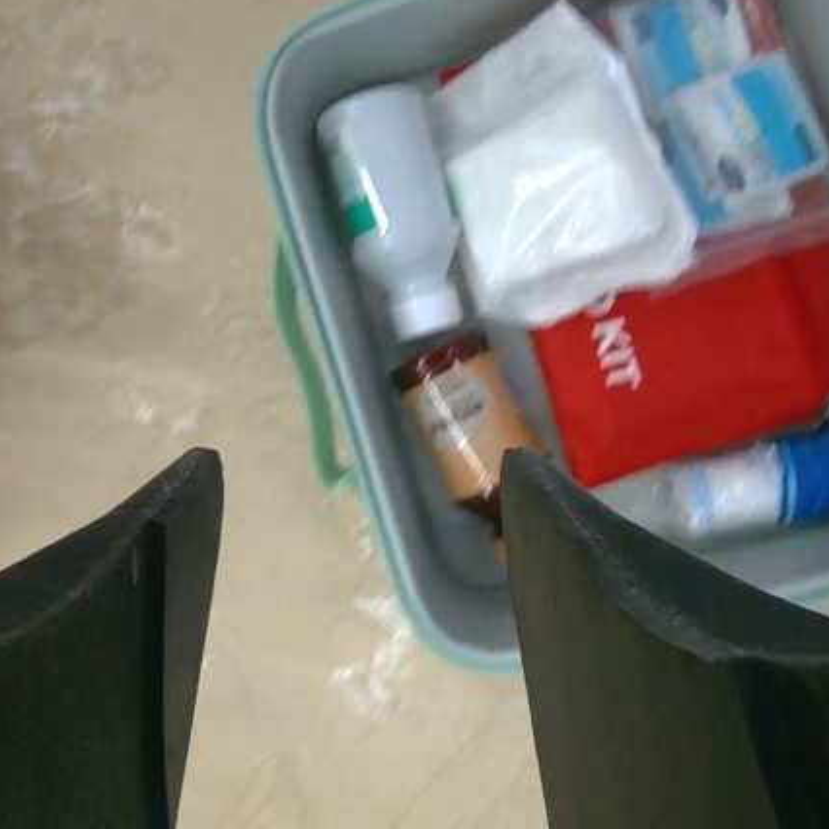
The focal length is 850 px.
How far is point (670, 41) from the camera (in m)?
0.327
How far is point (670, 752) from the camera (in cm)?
6.6
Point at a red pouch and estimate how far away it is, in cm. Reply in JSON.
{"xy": [719, 362], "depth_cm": 34.0}
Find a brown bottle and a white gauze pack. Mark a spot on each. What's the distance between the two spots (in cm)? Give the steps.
Brown bottle: at (464, 411), depth ≈ 33.6 cm
White gauze pack: at (563, 170), depth ≈ 32.6 cm
Difference in the image plane ≈ 10.1 cm
Depth difference = 33.6 - 32.6 = 1.0 cm
Total distance = sqrt(difference in the image plane^2 + depth difference^2) = sqrt(10.1^2 + 1.0^2) = 10.1 cm
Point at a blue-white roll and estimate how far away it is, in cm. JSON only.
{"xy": [794, 481], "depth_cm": 33.0}
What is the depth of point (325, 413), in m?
0.332
